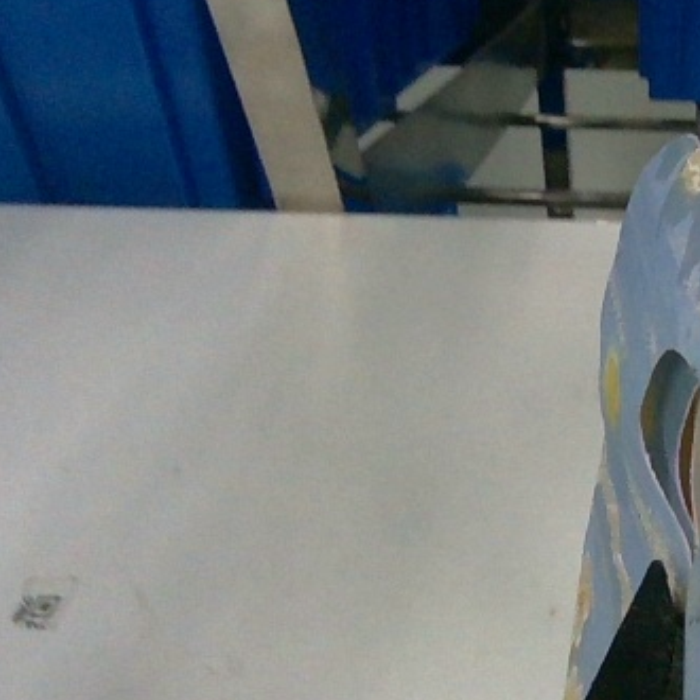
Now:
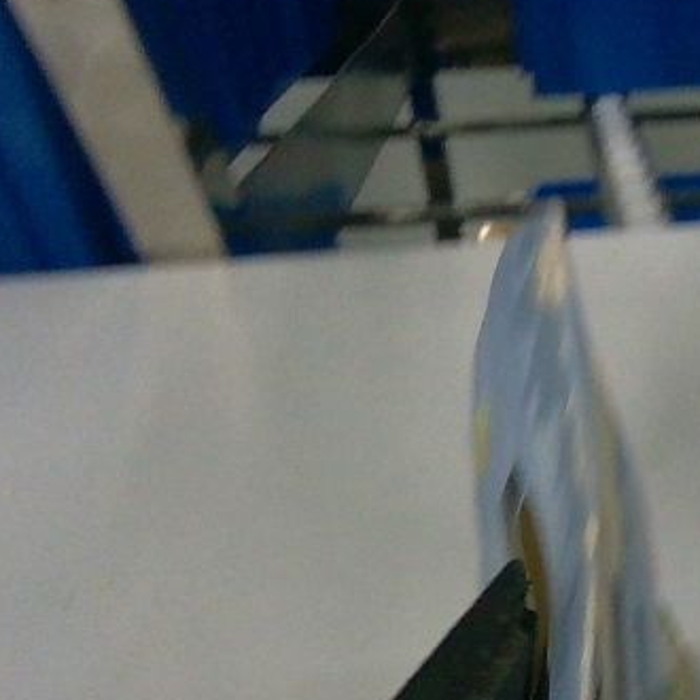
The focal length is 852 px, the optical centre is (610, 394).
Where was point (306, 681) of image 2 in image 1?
[354, 564]
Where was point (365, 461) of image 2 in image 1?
[432, 395]
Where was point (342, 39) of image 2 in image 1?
[482, 31]
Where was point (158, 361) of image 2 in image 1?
[275, 292]
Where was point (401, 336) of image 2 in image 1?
[481, 294]
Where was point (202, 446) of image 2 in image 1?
[300, 366]
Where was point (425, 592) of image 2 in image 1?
[463, 508]
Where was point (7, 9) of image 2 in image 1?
out of view
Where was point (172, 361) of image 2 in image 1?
[287, 294]
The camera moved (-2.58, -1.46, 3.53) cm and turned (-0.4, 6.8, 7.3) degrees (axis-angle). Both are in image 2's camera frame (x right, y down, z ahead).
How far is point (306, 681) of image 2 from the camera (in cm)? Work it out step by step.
Same point in image 1: (354, 564)
Lens distortion: small
Without the rotation = (354, 564) rotated by (0.4, -6.8, -7.3) degrees = (265, 604)
Parallax in y = 604 - 681 = -77 px
Pixels from centre = 604 - 394 = 210 px
Depth = (focal length * move down - pixels from centre * move ahead) / parallax = (852 * (-1.46) - 210 * 3.53) / (-77) = (-1243.92 - 741.3) / (-77) = -1985.22 / (-77) = 25.8 cm
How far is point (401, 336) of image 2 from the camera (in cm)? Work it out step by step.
Same point in image 1: (481, 294)
Lens distortion: small
Without the rotation = (481, 294) rotated by (0.4, -6.8, -7.3) degrees = (363, 309)
Parallax in x = 363 - 401 = -38 px
Pixels from centre = 363 - 610 = -247 px
Depth = (focal length * move right - pixels from centre * move ahead) / parallax = (852 * (-2.58) - (-247) * 3.53) / (-38) = (-2198.16 - (-871.91)) / (-38) = -1326.25 / (-38) = 34.9 cm
